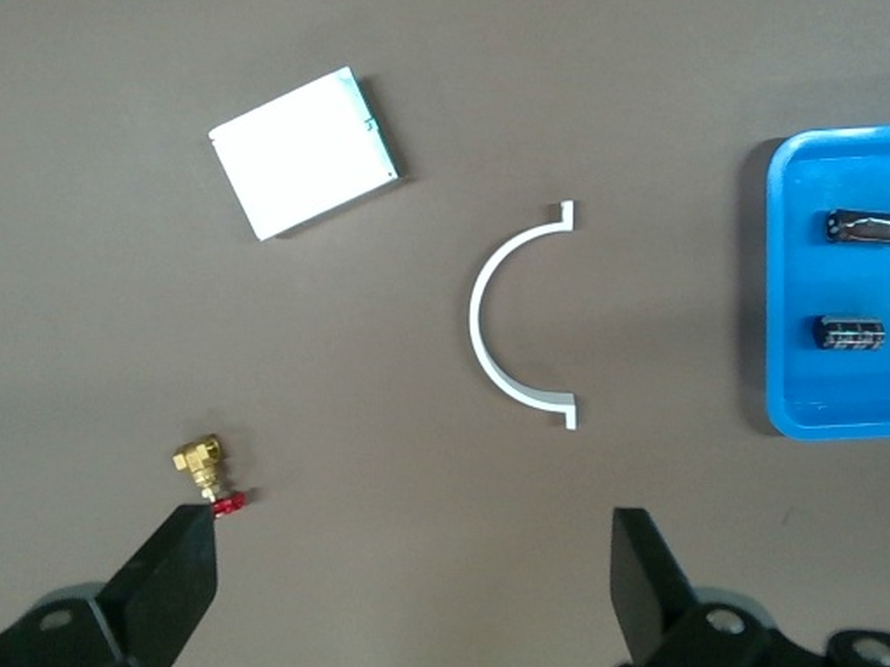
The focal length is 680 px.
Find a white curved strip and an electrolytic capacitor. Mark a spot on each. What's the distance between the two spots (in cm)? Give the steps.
White curved strip: pixel (556, 403), depth ≈ 59.6 cm
Electrolytic capacitor: pixel (835, 333), depth ≈ 57.1 cm
Difference across the image ≈ 24.2 cm
Depth difference = 59.6 - 57.1 = 2.5 cm
Total distance = √(difference across the image² + depth difference²) = √(24.2² + 2.5²) = 24.3 cm
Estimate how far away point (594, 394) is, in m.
0.615
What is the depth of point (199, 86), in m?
0.589
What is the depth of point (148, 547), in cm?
13.0
